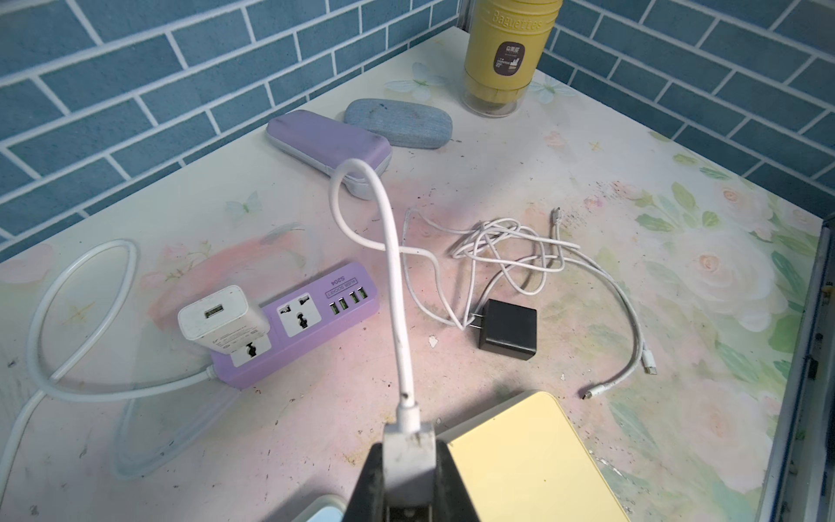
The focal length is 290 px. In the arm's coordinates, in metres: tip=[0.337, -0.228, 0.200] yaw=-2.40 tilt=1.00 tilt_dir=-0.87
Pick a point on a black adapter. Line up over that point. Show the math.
Black adapter: pixel (507, 327)
Going straight down, the gripper lands at: (408, 445)
Gap right in the image: about 0.109 m
Gap up in the image: about 0.101 m
Image right, in the arm's axes = (cos(yaw), sin(yaw)) = (cos(-2.40), sin(-2.40)) = (-0.737, -0.675)
Image up, in the arm's axes = (-sin(yaw), cos(yaw)) = (0.675, -0.737)
Move = gap right * image right + gap up * image up = 0.109 * (-0.737, -0.675) + 0.101 * (0.675, -0.737) = (-0.012, -0.148) m
New position = tip + move = (0.337, -0.228) + (-0.012, -0.148) = (0.325, -0.376) m
Length of the move = sqrt((-0.012)^2 + (-0.148)^2) = 0.148 m
Lined up to begin with (within 0.02 m)? 0.148 >= 0.02, so no
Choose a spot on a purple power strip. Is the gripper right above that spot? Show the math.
Purple power strip: pixel (316, 316)
Going straight down, the gripper lands at: (408, 445)
Gap right in the image: about -0.077 m
Gap up in the image: about 0.107 m
Image right, in the arm's axes = (cos(yaw), sin(yaw)) = (cos(-2.40), sin(-2.40)) = (-0.737, -0.675)
Image up, in the arm's axes = (-sin(yaw), cos(yaw)) = (0.675, -0.737)
Move = gap right * image right + gap up * image up = -0.077 * (-0.737, -0.675) + 0.107 * (0.675, -0.737) = (0.129, -0.027) m
New position = tip + move = (0.337, -0.228) + (0.129, -0.027) = (0.466, -0.255) m
Length of the move = sqrt(0.129^2 + (-0.027)^2) = 0.132 m
Lined up (within 0.02 m)? 0.132 >= 0.02, so no
